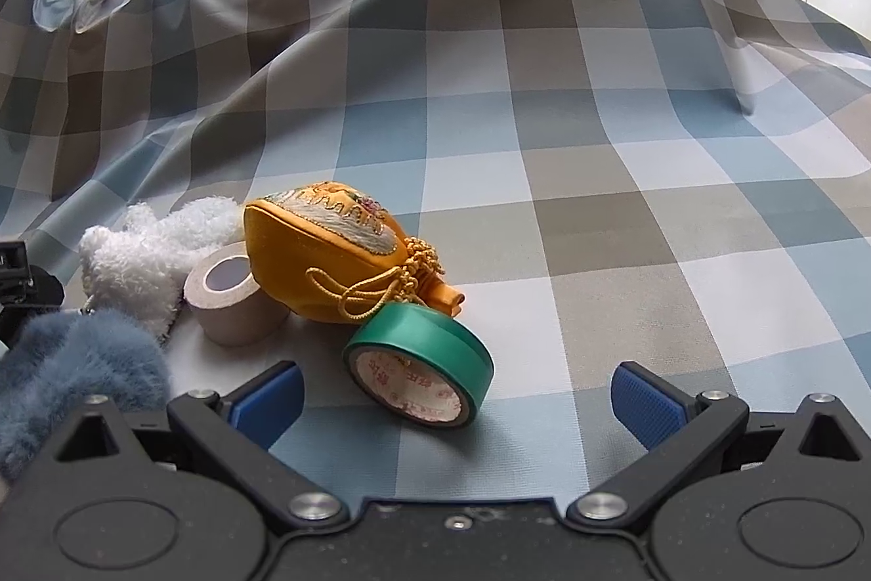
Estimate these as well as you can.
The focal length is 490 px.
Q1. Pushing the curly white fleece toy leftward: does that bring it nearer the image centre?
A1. no

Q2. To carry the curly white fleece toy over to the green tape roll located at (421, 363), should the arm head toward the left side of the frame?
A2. no

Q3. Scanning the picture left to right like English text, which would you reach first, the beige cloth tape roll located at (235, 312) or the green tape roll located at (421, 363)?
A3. the beige cloth tape roll

